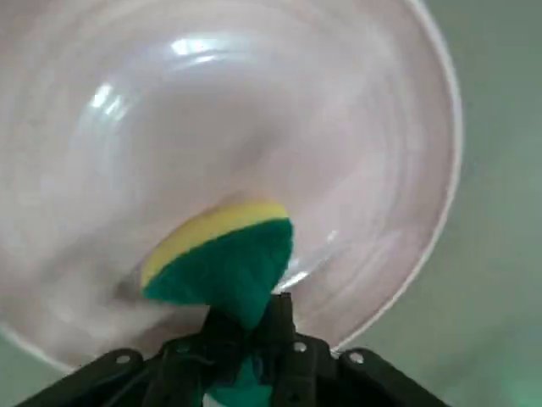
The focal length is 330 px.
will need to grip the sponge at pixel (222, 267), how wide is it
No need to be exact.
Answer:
5 cm
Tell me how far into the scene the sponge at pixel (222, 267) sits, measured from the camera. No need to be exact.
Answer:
14 cm
